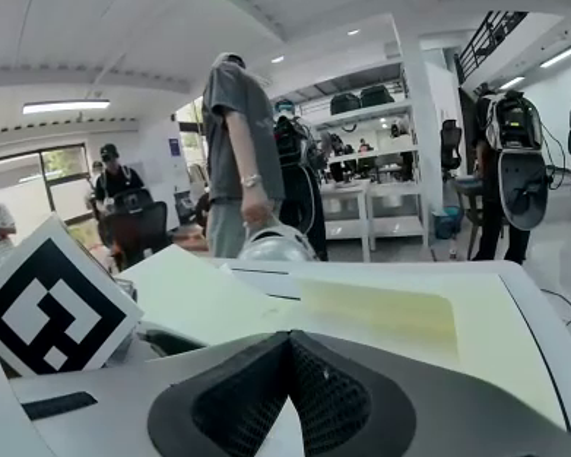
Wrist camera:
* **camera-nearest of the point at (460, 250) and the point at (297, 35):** The point at (460, 250).
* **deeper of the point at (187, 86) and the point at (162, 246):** The point at (187, 86).
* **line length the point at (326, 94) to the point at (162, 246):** 8.1 ft.
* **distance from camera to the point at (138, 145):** 13.8 ft.
